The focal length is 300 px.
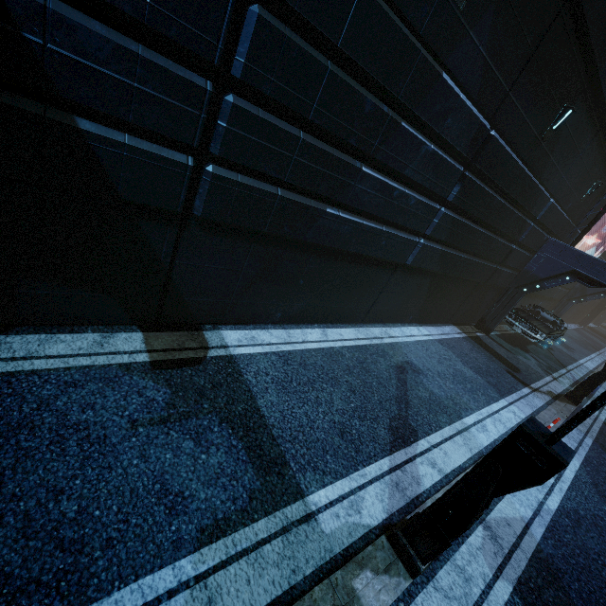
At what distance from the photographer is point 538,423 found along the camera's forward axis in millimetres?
3289

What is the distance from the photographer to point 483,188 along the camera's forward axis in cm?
812

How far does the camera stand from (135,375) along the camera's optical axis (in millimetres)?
4621

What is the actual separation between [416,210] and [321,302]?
3.17 m

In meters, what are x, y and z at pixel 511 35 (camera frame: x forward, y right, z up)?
(5.82, 4.01, 5.14)

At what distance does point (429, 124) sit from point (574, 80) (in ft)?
17.2

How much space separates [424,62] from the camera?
4.99m

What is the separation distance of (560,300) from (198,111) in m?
26.9

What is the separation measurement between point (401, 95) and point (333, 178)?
5.69ft

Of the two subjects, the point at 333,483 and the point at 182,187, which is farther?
the point at 333,483

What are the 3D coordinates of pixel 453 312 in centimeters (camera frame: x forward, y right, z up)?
(1308, 648, -43)

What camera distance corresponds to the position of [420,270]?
31.0ft

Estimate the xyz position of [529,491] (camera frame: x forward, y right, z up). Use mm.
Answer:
(6289, 4707, -3921)

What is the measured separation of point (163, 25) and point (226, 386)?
480cm

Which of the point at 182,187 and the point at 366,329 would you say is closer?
the point at 182,187

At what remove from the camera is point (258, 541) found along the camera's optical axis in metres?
3.50

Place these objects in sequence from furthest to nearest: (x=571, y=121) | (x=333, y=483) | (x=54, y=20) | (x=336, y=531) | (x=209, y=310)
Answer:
(x=571, y=121)
(x=209, y=310)
(x=333, y=483)
(x=336, y=531)
(x=54, y=20)

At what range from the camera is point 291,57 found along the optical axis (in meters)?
3.96

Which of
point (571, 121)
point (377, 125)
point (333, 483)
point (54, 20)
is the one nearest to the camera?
point (54, 20)

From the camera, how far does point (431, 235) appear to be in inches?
322

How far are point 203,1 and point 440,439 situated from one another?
8011 millimetres

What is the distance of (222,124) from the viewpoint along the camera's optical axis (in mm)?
4051

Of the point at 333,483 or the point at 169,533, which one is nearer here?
the point at 169,533
